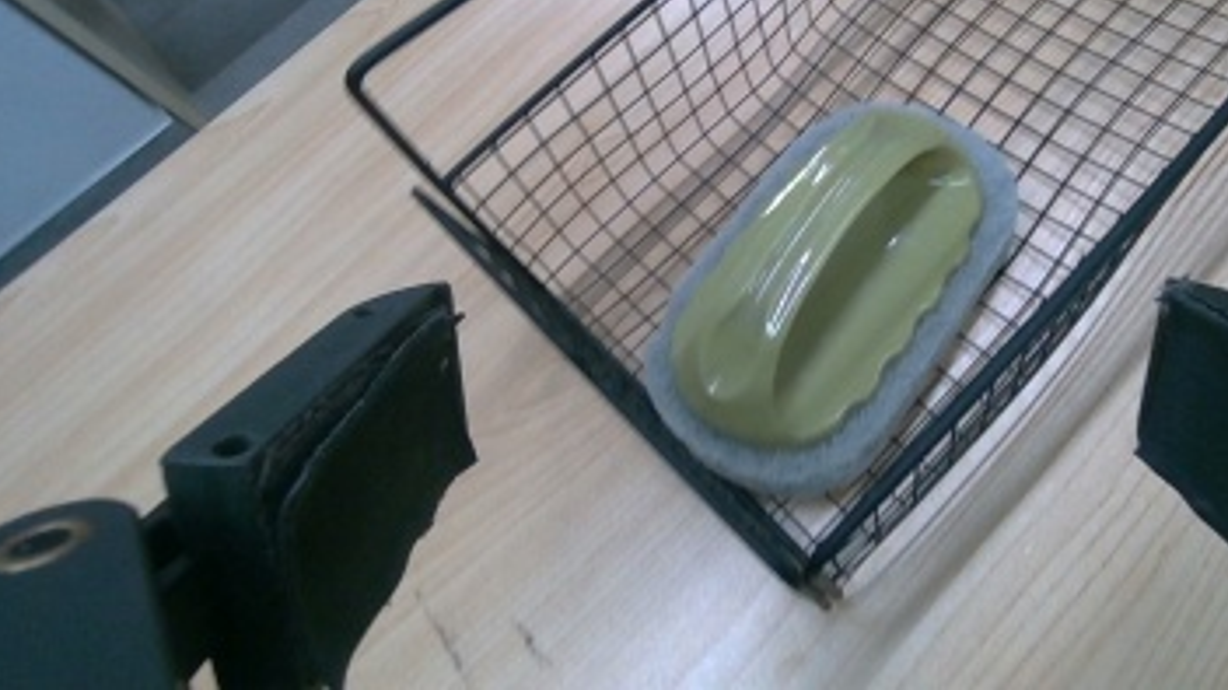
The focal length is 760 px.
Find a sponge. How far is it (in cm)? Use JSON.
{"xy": [827, 292], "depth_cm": 21.4}
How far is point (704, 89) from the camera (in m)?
0.306
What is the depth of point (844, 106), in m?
0.289
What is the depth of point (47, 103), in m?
1.077
